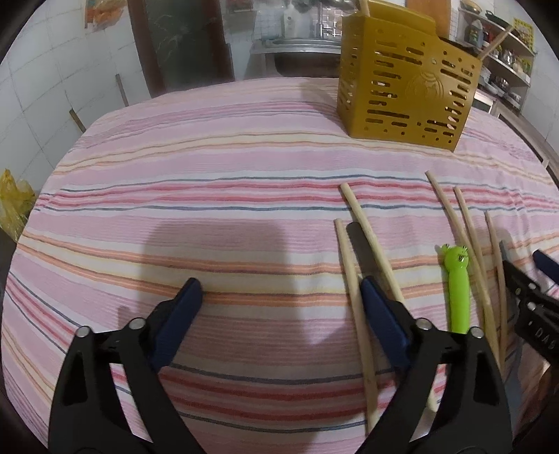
**Question:** From the camera, how far is the grey flat utensil at (360, 244)?
A. 0.128 m B. 0.203 m
**Answer:** A. 0.128 m

**Question:** Estimate the distance between the camera and the yellow slotted holder at (402, 84).
A. 0.069 m B. 0.150 m
**Answer:** B. 0.150 m

**Question:** Looking at this photo, is the green frog-headed utensil at (456, 283) farther from the camera than the striped cloth at (210, 196)?
A. No B. Yes
**Answer:** A. No

**Question:** Estimate the distance that separates the striped cloth at (210, 196) and the yellow slotted holder at (402, 84).
A. 0.131 m B. 0.203 m
**Answer:** B. 0.203 m

**Question:** I want to know how far the point at (293, 78) is from the camera.
A. 1.071 m B. 0.314 m C. 0.580 m D. 0.170 m
**Answer:** B. 0.314 m

**Question:** What distance separates the point at (222, 381) from the camera?
A. 0.164 m B. 0.084 m
**Answer:** B. 0.084 m

